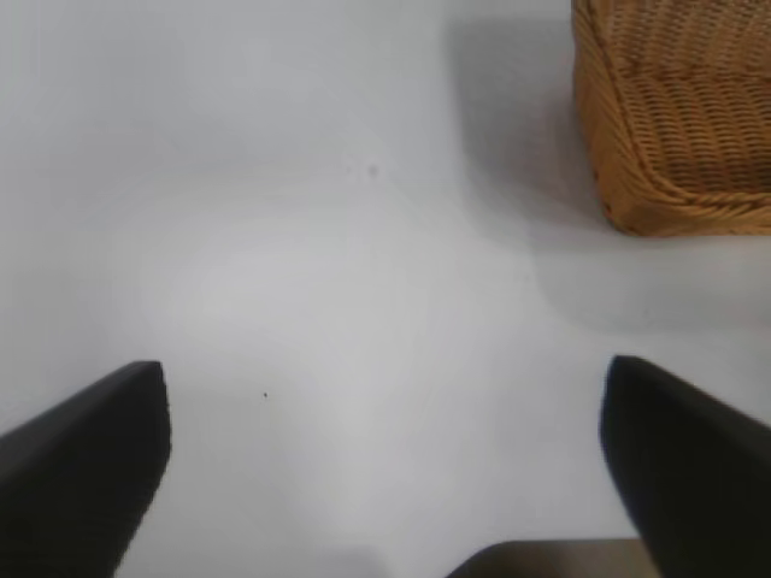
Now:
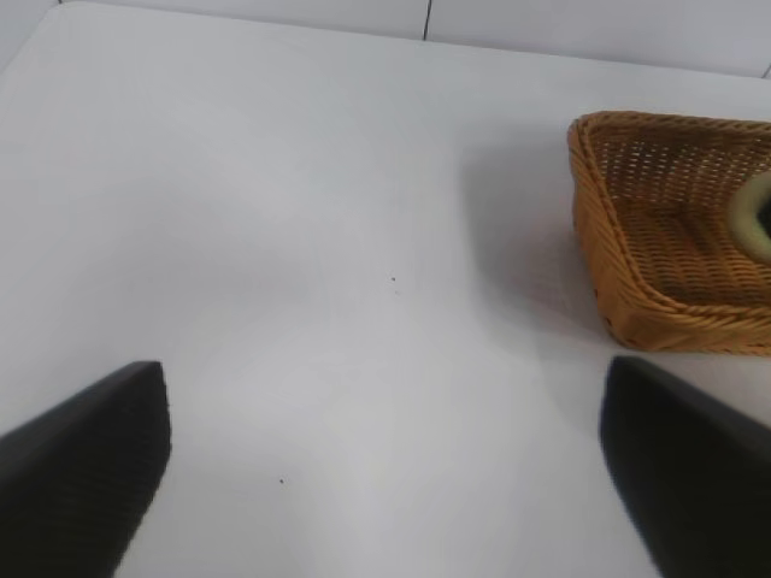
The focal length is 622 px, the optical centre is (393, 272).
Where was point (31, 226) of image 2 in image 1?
out of view
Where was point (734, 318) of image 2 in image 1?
[748, 206]
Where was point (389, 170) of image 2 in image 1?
[364, 35]
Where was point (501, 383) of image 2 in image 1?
[492, 279]
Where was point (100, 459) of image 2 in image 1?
on the gripper
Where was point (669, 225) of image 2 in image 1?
[678, 90]
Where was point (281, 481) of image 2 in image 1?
[263, 395]
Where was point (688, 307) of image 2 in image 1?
[699, 197]
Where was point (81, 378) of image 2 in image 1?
[38, 296]
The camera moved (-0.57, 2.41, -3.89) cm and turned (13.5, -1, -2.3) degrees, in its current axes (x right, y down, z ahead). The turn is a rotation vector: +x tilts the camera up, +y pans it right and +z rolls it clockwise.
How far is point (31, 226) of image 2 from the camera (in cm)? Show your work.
Same point in image 1: out of view, so can't triangulate
Depth by eye ≈ 46.1 cm
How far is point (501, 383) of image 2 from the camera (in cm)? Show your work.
Same point in image 1: (492, 279)
Lens distortion: small
Without the rotation = (492, 279) rotated by (-13.5, 1, 2.3) degrees = (503, 433)
Disparity in y = 433 - 383 = 50 px
Pixels from centre = 433 - 272 = 161 px
Depth = (focal length * move down - pixels from centre * move ahead) / disparity = (622 * 2.41 - 161 * (-3.89)) / 50 = (1499.02 - (-626.29)) / 50 = 2125.31 / 50 = 42.5 cm
